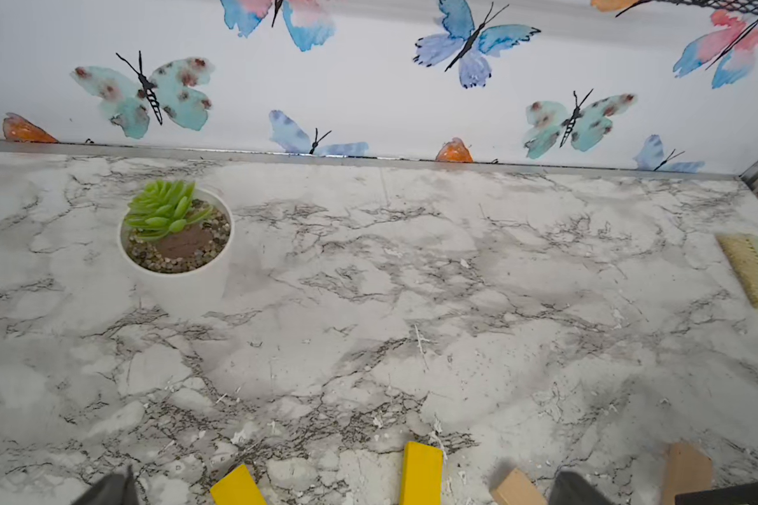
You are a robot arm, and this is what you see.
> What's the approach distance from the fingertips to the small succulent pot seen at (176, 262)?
It's 23.9 centimeters.
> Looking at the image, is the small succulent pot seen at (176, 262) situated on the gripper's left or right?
Left, that's it.
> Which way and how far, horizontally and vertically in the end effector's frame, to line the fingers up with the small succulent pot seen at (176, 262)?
It's 12.5 centimeters to the left and 7.8 centimeters down.
